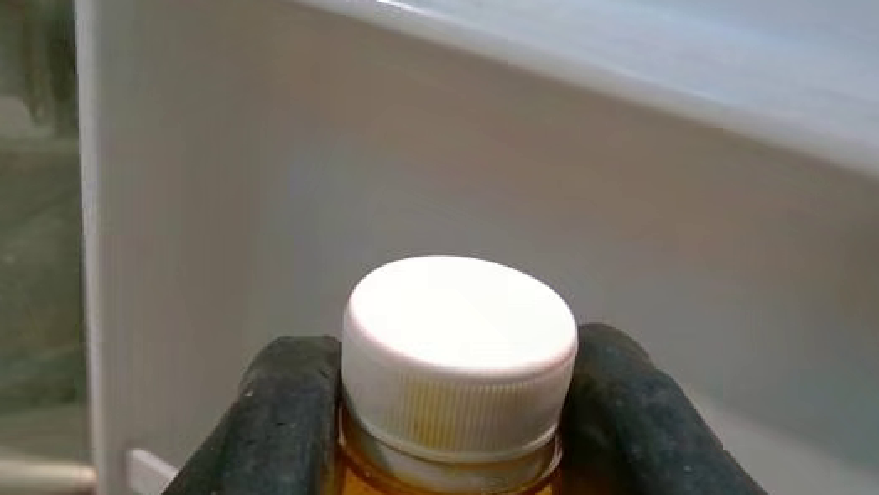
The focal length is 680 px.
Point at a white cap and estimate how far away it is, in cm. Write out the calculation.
Location: (458, 344)
Edges: (343, 375), (571, 375)
Size in pixels = 571 − 343 = 228 px
Physical size ≈ 2.6 cm
Depth = focal length × physical size / size in pixels = 680 × 2.6 / 228 = 7.8 cm
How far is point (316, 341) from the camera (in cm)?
8.5
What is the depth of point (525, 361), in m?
0.07
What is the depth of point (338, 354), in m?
0.08
